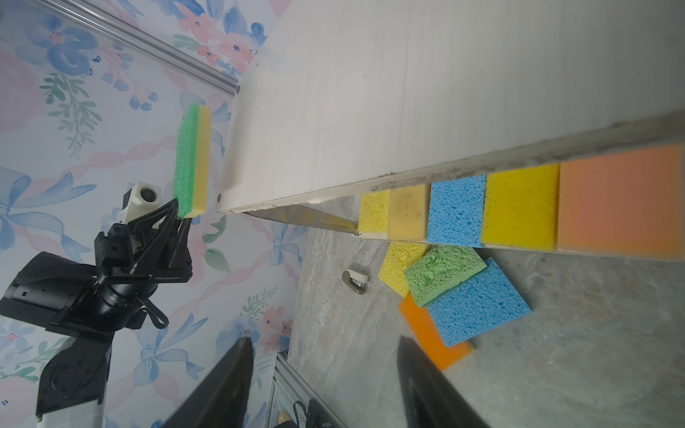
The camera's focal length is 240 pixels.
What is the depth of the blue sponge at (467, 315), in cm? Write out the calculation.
True size ≈ 12.2 cm
Edge pixels: (440, 336), (511, 284)
Apparent size = √((511 - 440)² + (336 - 284)²) = 88 px
Depth = focal length · true size / apparent size = 240 · 12.2 / 88 = 33.3 cm
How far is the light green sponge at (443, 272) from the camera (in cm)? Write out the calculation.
True size ≈ 6.7 cm
Edge pixels: (429, 250), (453, 287)
Apparent size = √((453 - 429)² + (287 - 250)²) = 44 px
Depth = focal length · true size / apparent size = 240 · 6.7 / 44 = 36.5 cm
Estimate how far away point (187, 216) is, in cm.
27.4
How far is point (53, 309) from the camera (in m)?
0.29
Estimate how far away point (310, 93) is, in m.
0.17
